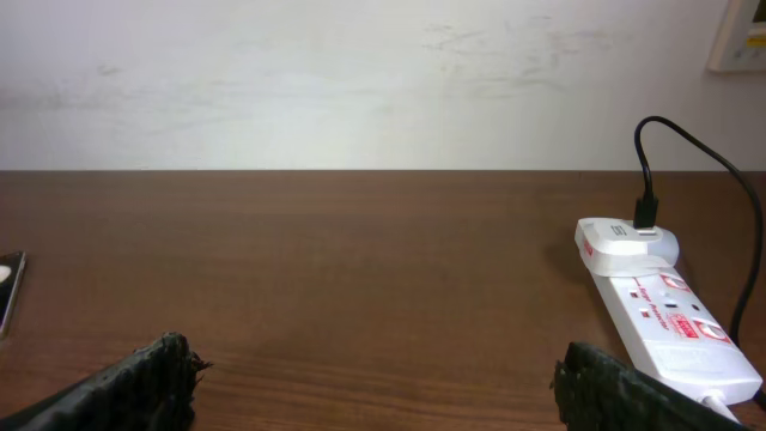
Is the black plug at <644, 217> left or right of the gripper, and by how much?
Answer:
The TCP must translate sideways to align with the black plug at <644, 217>, by 8.9 in to the right.
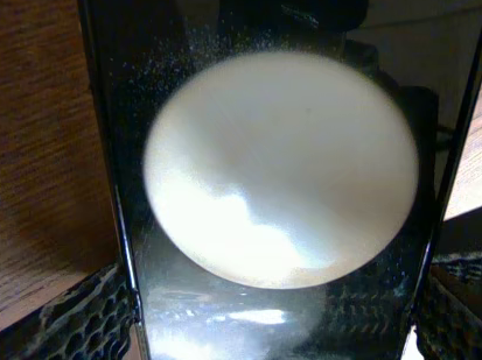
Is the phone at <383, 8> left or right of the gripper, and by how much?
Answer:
The TCP must translate sideways to align with the phone at <383, 8>, by 0.7 in to the right.
